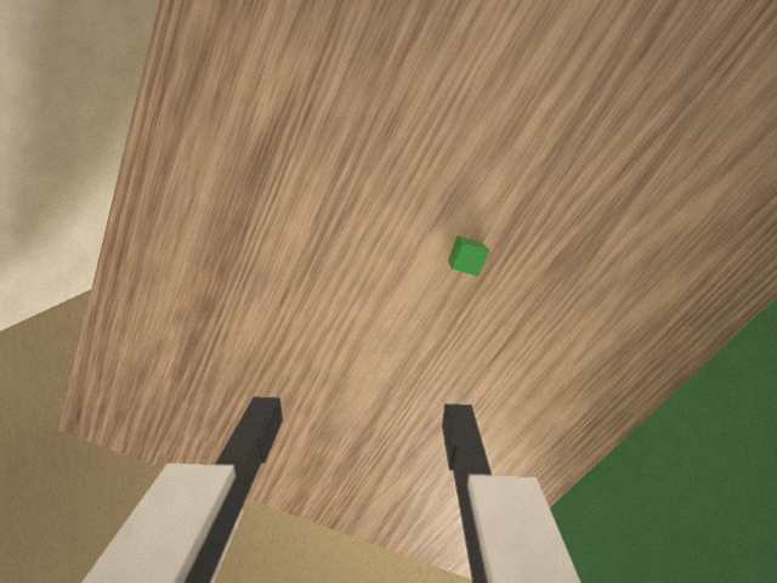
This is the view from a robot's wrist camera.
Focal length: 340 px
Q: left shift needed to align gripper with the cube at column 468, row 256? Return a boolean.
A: False
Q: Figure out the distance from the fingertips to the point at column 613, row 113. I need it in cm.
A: 33
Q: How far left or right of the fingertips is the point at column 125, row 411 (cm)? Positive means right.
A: -32
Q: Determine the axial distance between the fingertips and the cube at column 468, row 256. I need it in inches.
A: 8
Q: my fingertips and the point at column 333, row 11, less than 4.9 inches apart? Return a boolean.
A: False
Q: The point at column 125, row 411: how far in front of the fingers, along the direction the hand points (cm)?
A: 22
